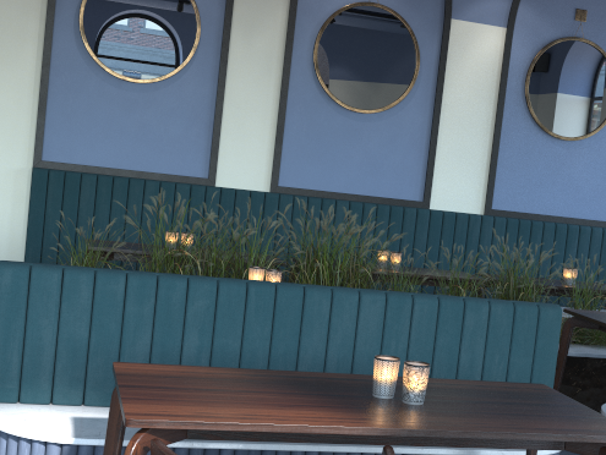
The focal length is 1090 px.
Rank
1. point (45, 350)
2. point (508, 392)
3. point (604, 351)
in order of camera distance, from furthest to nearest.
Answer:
point (604, 351) → point (45, 350) → point (508, 392)

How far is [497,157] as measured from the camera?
28.8 ft

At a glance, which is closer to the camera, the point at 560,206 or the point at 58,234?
the point at 58,234

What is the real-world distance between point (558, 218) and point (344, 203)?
187 centimetres

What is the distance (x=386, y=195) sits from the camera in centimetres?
864

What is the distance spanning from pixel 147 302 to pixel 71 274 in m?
0.28

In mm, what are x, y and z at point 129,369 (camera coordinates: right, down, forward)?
(-509, 422, 3276)

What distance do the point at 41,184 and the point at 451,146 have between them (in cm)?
315

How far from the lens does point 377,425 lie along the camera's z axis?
113 inches

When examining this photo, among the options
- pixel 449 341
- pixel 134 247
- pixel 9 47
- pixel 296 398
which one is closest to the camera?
pixel 296 398

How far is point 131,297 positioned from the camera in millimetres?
4035

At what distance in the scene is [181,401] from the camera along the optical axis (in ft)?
9.61

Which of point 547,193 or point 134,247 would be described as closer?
point 134,247

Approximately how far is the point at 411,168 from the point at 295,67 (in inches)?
47.7

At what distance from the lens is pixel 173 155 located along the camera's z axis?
827cm

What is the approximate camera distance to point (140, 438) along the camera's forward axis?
2733mm

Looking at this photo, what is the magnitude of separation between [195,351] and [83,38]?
4.49 m

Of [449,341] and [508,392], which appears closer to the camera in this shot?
[508,392]

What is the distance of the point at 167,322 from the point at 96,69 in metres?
4.42

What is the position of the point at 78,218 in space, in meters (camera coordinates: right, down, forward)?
(-1.61, -0.06, 8.09)

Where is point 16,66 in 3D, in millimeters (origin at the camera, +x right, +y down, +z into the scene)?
(-2007, -1134, 7994)

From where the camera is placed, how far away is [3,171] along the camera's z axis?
8.04m

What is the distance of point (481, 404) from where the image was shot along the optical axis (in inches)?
128
